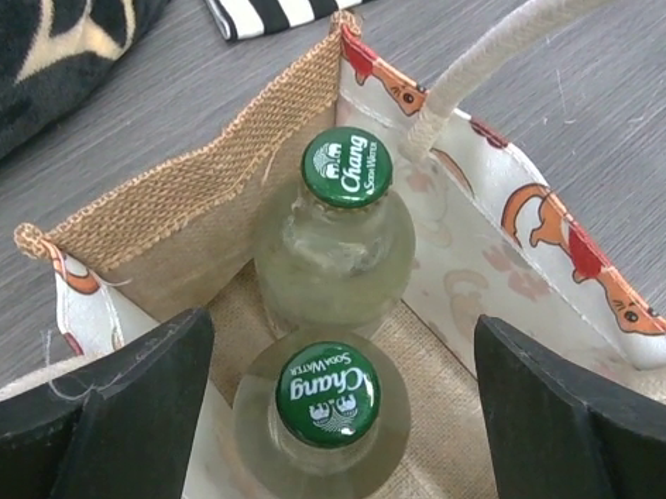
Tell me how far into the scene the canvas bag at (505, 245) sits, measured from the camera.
Its depth is about 206mm.
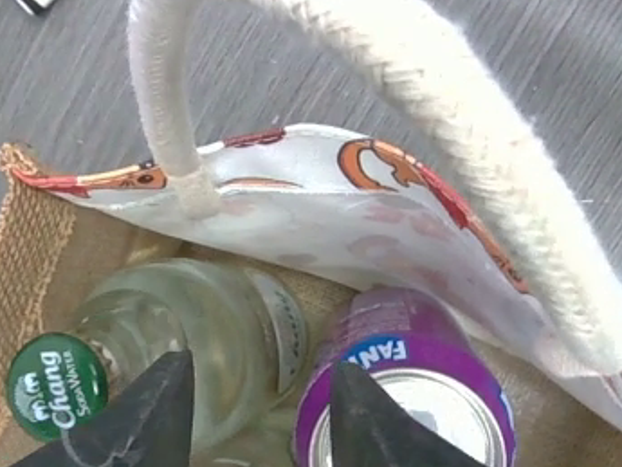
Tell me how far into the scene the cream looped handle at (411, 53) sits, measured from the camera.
Its depth is about 76mm.
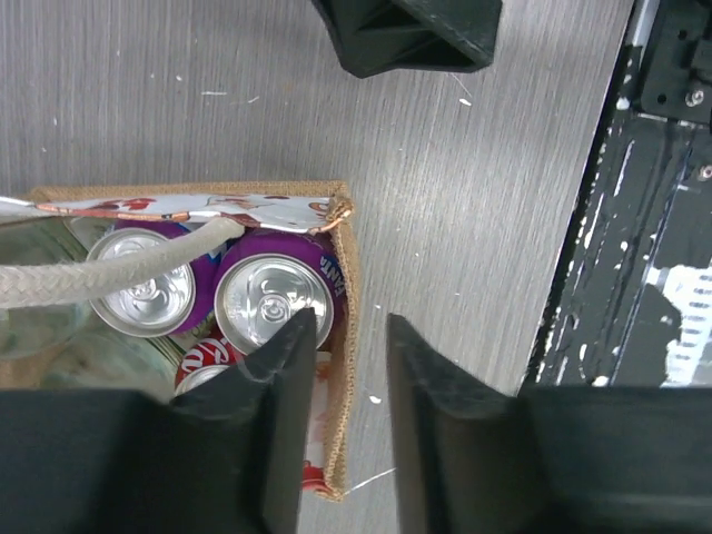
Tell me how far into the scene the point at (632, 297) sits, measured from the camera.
Its depth is about 334mm.
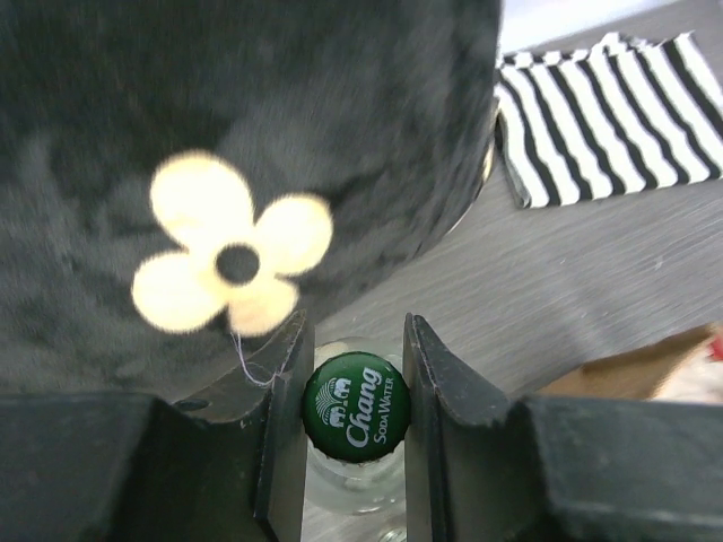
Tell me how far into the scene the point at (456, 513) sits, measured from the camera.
Its depth is about 67mm.
